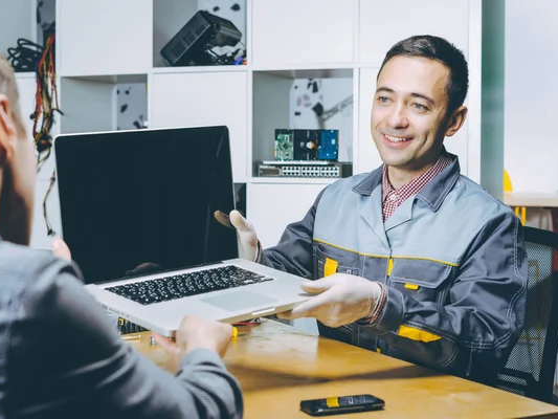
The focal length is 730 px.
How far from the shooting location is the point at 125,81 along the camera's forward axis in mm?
2959

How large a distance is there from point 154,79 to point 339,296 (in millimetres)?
1676

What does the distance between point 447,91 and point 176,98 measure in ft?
4.14

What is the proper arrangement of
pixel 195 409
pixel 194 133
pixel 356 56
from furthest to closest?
pixel 356 56
pixel 194 133
pixel 195 409

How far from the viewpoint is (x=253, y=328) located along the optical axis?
1.60 m

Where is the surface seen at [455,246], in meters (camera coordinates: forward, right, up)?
(1.56, 0.38, -0.08)

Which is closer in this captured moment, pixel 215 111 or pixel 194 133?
pixel 194 133

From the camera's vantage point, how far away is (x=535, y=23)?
3.24 meters

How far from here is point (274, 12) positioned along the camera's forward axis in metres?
2.59

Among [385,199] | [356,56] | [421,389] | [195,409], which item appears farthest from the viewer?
[356,56]

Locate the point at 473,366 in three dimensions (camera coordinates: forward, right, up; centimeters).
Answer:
(148, 39, -32)

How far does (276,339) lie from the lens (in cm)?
148

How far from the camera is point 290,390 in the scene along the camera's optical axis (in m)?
1.16

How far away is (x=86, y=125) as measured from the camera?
2.95 metres

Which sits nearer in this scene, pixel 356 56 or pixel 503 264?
pixel 503 264

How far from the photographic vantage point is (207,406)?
776 mm

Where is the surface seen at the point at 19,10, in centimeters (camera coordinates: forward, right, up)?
(304, -108, 83)

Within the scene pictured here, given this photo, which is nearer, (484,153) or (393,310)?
(393,310)

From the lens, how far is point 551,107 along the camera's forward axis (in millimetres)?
3250

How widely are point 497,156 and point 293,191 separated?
2.78 ft

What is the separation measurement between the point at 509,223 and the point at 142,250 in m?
0.76

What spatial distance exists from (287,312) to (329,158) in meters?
1.40

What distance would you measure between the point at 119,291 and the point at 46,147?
1.66 meters
